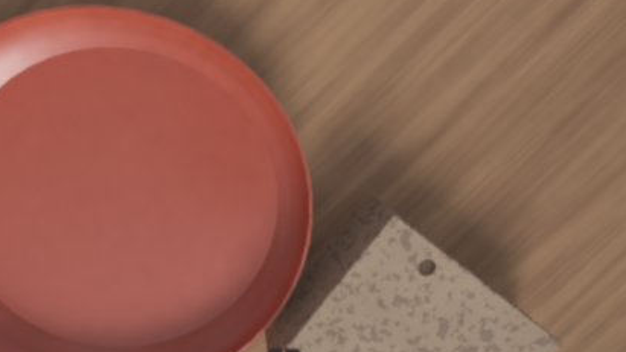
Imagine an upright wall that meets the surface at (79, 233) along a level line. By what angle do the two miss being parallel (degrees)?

90

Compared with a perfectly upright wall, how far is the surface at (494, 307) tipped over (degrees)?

90

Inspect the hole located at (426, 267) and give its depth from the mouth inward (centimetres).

0.3

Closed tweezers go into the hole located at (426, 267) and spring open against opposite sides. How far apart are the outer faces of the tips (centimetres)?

0.8

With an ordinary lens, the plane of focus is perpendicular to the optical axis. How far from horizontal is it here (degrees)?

17

